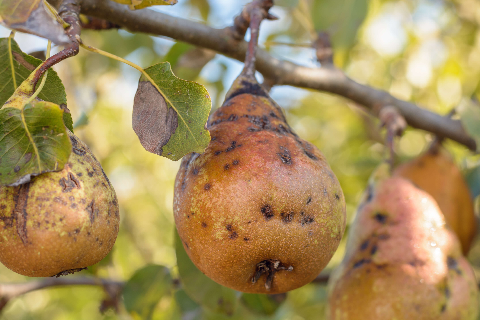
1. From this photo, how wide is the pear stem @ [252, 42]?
4 mm
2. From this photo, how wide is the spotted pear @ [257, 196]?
62 mm
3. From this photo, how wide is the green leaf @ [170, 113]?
32 mm
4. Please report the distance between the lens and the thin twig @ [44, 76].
215 mm
